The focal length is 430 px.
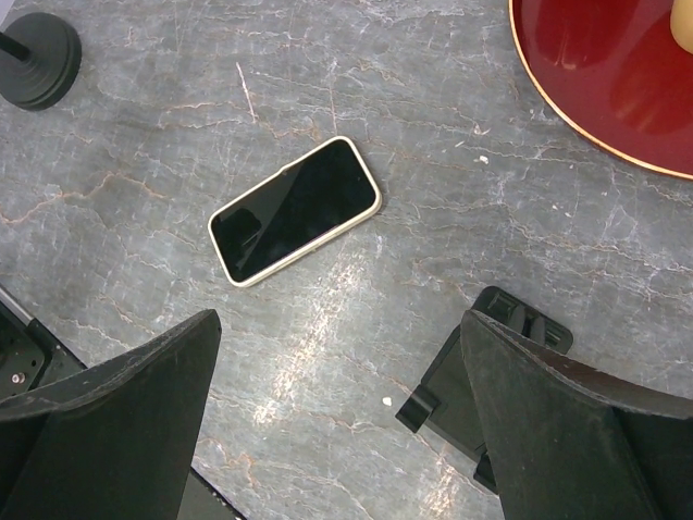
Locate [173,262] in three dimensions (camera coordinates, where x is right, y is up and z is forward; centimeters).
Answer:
(-16.5, -0.3, 40.3)

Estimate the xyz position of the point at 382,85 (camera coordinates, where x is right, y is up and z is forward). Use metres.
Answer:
(0.031, 0.151, 0.367)

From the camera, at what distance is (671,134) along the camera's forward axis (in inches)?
11.61

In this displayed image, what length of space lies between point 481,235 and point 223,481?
296 mm

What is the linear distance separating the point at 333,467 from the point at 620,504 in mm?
300

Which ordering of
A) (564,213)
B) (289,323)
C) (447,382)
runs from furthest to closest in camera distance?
(289,323), (564,213), (447,382)

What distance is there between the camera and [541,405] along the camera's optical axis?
8.9 cm

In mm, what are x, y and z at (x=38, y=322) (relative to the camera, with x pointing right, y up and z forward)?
(-323, -66, 440)

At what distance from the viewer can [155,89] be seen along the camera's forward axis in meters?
0.439

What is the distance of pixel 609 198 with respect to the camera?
30.5 cm

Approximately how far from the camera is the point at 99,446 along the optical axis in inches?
2.99

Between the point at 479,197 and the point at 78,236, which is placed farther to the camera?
the point at 78,236

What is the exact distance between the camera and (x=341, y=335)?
0.347 metres

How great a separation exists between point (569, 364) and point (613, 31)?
1.087 feet

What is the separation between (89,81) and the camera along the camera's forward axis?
1.534 ft

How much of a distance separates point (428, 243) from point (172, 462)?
26.3cm

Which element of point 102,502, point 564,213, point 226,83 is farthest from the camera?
point 226,83

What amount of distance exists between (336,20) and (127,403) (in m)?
0.394

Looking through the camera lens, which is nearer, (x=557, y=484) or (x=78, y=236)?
(x=557, y=484)

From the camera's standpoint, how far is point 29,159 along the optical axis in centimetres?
47.8

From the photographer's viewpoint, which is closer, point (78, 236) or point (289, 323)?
point (289, 323)

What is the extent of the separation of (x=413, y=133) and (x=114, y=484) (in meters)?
0.326

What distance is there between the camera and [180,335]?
0.383 feet
